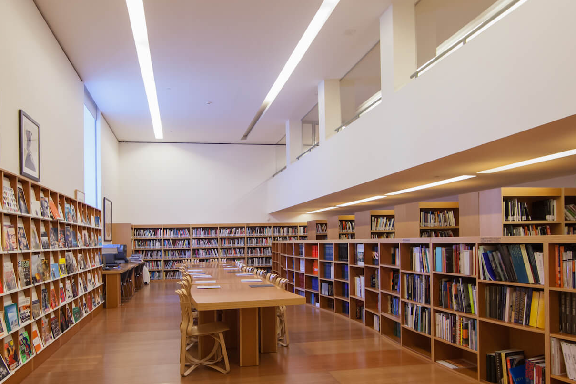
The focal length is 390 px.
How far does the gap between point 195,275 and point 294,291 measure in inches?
118

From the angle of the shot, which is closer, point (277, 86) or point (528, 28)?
point (528, 28)

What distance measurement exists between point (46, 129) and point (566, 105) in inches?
223

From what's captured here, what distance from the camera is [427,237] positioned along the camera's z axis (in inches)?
167

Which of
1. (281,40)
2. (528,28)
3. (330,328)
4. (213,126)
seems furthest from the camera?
(213,126)

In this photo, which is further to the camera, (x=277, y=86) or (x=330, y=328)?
(x=277, y=86)

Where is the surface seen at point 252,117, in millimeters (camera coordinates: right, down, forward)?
(-1003, -1921, 10680)

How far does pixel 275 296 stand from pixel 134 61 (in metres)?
5.19

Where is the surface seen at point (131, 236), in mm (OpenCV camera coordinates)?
(-4714, 1332, 11240)

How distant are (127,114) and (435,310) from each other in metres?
8.42

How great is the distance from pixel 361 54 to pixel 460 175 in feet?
9.30

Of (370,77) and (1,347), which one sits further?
(370,77)

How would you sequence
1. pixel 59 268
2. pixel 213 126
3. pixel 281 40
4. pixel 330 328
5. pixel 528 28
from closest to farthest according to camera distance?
pixel 528 28
pixel 59 268
pixel 330 328
pixel 281 40
pixel 213 126

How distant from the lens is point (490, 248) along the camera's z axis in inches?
145

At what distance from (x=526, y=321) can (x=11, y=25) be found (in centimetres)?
574

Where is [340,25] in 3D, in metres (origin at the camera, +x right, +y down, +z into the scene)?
(0.72, -2.44, 6.29)

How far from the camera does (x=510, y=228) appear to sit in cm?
622

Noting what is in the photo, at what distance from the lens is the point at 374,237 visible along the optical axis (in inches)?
355

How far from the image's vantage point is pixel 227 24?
6034 millimetres

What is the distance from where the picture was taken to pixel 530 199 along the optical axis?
20.9 feet

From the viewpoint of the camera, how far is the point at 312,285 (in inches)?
304

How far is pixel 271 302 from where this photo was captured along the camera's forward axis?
360cm

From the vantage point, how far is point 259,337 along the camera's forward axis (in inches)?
173
